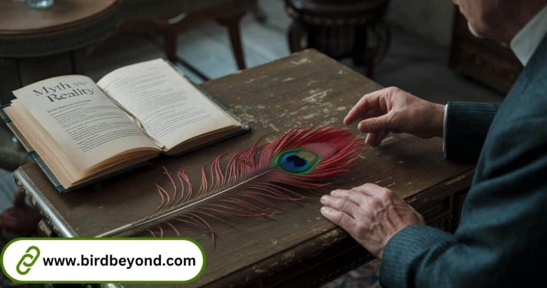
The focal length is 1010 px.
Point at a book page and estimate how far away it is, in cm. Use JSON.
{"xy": [82, 119], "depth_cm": 151.2}
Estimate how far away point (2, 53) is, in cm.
201.9
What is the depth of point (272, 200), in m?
1.426
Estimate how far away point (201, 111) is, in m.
1.588
